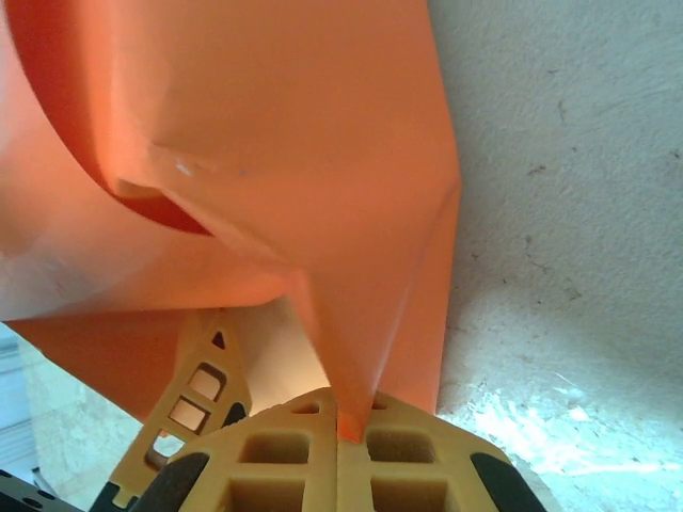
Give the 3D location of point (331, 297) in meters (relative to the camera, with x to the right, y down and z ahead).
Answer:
(-0.001, 0.008, 0.074)

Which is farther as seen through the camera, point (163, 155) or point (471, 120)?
point (471, 120)

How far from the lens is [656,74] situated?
0.281 ft

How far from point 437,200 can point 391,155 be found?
16mm

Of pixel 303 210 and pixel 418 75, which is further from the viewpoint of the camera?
pixel 418 75

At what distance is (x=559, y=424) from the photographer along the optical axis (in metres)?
0.11

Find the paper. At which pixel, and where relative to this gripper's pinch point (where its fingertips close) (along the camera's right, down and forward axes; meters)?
(267, 159), offset (-0.014, -0.051, -0.018)

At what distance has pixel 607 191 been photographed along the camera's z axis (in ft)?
0.31

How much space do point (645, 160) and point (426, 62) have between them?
5.4cm

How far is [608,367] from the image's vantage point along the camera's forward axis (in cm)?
9.8

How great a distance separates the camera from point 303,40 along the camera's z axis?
0.08 meters

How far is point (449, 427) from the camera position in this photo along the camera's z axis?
0.235 ft

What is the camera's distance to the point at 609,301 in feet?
0.32

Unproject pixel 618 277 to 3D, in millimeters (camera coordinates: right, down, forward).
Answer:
(63, 6, 95)

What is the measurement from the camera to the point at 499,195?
0.11 m

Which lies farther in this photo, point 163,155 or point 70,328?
point 70,328

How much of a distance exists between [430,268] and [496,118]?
42 mm
